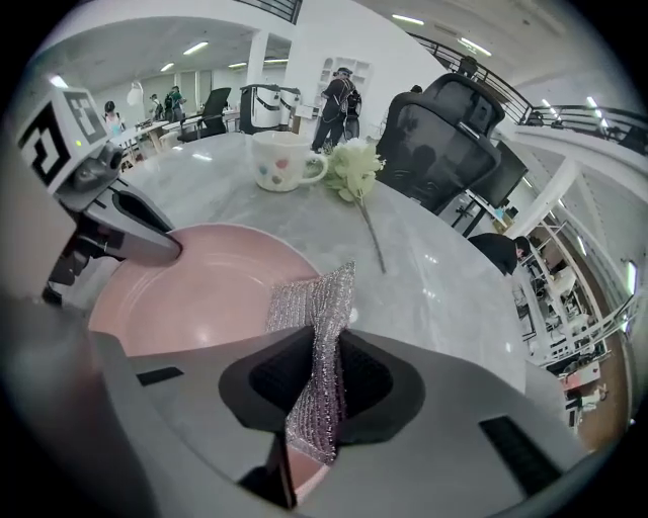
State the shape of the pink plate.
The pink plate is round.
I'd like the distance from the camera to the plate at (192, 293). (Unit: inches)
5
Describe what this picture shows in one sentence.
A gripper holds a sparkly silvery piece of material by a pink plate on a pale round-edged table, with a mug and a flower further back and people and office chairs in a large bright room beyond.
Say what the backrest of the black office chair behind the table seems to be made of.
Black mesh
